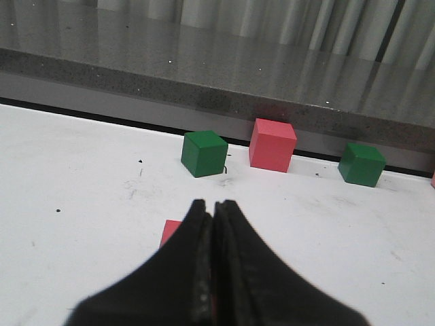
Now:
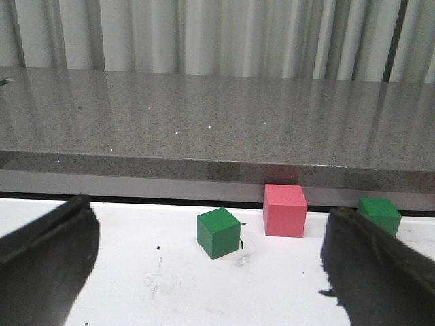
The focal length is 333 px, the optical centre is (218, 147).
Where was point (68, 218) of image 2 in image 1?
on the gripper
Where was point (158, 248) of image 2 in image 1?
[140, 161]
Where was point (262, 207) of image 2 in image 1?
[248, 144]
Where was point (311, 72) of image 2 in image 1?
[307, 44]
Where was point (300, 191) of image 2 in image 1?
[290, 128]
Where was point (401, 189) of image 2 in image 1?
[387, 141]
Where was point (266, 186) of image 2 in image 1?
[257, 120]
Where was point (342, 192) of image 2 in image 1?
[330, 137]
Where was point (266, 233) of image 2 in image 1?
[251, 165]
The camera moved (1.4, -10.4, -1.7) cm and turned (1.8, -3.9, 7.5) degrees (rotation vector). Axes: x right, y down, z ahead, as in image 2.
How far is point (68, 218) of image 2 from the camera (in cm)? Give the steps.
Same point in image 1: it moves with the camera, so can't triangulate
Estimated depth ≈ 8.5 cm
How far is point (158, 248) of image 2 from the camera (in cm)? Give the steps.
Same point in image 1: (140, 161)
Lens distortion: small
Without the rotation = (140, 161) rotated by (-1.8, 3.9, -7.5) degrees = (166, 180)
Shift in y = 180 − 248 = -68 px
Pixels from centre = 180 − 147 = 33 px
Depth = (focal length × move down − pixels from centre × move ahead) ÷ shift = (333 × (-10.4) − 33 × (-1.7)) ÷ (-68) = (-3463.2 − (-56.1)) ÷ (-68) = -3407.1 ÷ (-68) = 50.1 cm
